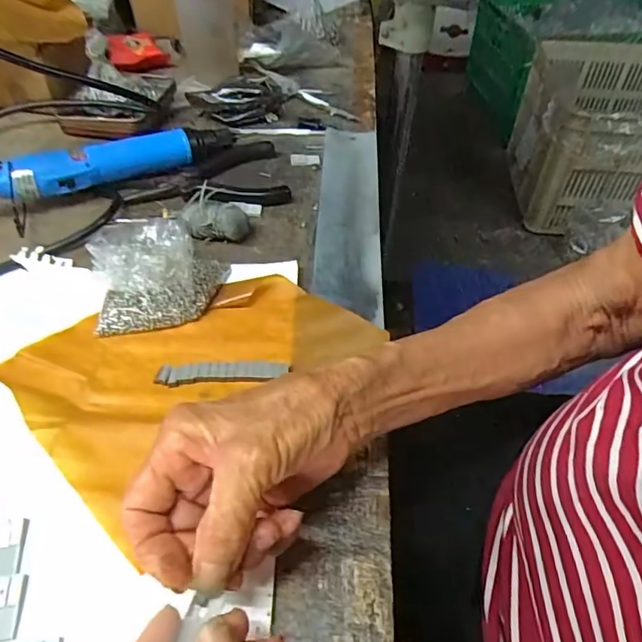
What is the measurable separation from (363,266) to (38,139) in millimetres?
426

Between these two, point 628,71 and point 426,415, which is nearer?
point 426,415

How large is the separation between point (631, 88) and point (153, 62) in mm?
1588

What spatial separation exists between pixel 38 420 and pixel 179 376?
0.081 meters

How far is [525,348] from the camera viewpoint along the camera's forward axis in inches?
11.99

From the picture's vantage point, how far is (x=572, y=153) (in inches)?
53.75

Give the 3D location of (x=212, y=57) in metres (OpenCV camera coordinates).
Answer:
(-0.132, -0.320, 0.635)

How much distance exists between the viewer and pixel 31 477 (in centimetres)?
28.0

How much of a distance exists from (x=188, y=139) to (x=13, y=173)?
15.3cm

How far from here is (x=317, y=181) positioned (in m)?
0.500

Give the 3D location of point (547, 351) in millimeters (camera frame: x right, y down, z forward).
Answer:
(135, 18, 310)

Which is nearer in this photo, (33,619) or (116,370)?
(33,619)

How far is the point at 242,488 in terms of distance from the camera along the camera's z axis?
20.4cm

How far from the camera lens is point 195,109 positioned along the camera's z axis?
58.5cm

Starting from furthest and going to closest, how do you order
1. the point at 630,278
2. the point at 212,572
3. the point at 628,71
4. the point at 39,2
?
the point at 628,71, the point at 39,2, the point at 630,278, the point at 212,572

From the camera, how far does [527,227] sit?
157.2 centimetres

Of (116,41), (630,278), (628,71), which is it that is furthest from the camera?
(628,71)

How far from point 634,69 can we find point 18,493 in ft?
6.556

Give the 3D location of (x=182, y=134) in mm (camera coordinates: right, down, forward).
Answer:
(-132, -178, 499)

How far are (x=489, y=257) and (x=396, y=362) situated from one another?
1.349 metres

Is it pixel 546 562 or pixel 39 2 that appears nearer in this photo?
pixel 546 562

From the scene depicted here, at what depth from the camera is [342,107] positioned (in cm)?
60.6

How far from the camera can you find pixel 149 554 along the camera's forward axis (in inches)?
8.50
